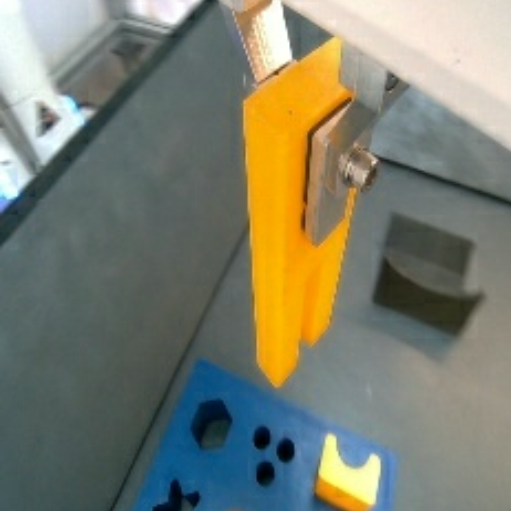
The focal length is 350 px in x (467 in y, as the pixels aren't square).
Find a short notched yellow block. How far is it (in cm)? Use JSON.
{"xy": [343, 487], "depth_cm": 28.7}
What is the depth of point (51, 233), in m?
0.356
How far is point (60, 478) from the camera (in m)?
0.337
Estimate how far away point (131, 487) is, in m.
0.380
